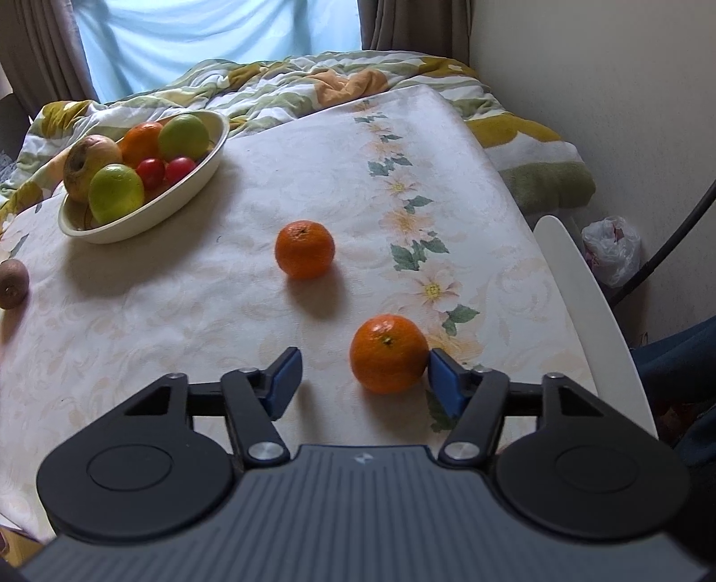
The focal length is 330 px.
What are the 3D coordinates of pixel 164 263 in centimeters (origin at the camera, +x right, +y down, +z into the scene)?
(-14.4, -0.8, 21.4)

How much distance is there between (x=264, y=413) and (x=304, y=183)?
0.215 m

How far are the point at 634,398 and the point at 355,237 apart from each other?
7.45 inches

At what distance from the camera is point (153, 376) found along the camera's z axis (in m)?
0.161

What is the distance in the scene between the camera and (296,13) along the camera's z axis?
1.080m

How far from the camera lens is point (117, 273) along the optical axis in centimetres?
21.0

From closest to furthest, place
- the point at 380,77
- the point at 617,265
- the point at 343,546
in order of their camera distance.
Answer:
the point at 343,546 < the point at 617,265 < the point at 380,77

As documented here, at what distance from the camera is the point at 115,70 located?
3.365ft

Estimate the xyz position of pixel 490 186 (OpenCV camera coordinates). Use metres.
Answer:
(0.096, -0.067, 0.231)

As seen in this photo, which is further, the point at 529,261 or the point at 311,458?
the point at 529,261

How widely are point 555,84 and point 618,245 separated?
1.494 ft

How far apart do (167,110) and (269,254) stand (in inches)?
34.09

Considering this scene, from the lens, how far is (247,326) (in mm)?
181

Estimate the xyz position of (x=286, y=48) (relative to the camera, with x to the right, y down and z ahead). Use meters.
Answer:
(-0.335, -1.001, 1.195)

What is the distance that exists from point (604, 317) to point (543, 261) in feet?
0.193

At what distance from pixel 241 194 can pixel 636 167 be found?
27.86 inches

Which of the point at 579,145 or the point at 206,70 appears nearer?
the point at 579,145

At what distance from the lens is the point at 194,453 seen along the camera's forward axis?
0.168ft

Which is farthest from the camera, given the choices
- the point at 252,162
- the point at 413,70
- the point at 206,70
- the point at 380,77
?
the point at 206,70

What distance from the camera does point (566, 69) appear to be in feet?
1.949

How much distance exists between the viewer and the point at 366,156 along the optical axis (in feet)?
0.910

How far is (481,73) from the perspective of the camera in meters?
1.026

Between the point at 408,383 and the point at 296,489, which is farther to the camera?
the point at 408,383
